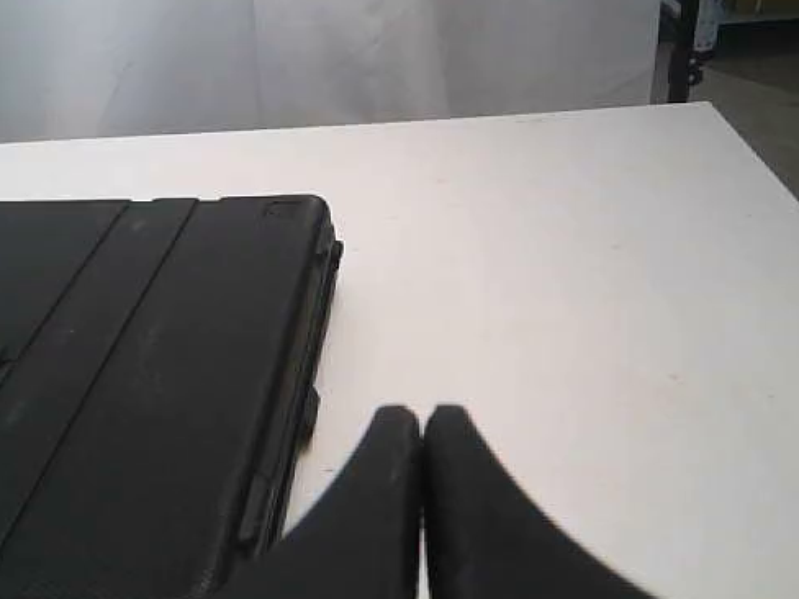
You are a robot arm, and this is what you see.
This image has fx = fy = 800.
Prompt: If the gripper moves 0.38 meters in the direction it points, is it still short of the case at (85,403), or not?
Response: No

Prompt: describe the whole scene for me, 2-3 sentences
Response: A white tabletop fills most of the view, with a black hard-shell case lying on its left side. Two dark gripper fingers reach in from the bottom edge. Behind the table is a pale grey sheet or panel, with a bit of floor and a dark post at the top right.

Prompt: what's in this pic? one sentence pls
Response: A black hard-shell case sits on a white table, with a gripper's two dark fingers in the foreground.

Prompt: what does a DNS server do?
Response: It translates domain names into IP addresses so computers can find each other on a network.

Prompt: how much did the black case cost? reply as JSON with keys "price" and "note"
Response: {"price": null, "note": "can't tell the price from a photo"}

